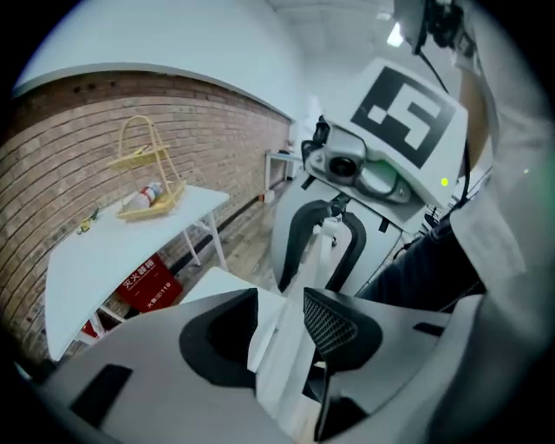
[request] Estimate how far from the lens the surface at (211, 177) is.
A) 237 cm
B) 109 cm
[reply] B
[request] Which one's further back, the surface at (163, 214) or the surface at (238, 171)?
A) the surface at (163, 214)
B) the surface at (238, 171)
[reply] B
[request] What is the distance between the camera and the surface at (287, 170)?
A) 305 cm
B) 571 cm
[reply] A
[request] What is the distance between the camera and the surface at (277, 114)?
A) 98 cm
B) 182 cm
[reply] B
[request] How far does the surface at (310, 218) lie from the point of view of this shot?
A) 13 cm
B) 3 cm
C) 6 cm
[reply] A
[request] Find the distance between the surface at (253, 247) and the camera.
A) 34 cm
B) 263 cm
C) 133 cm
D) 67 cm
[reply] C
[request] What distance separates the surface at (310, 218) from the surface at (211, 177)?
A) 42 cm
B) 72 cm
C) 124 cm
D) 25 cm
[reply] C
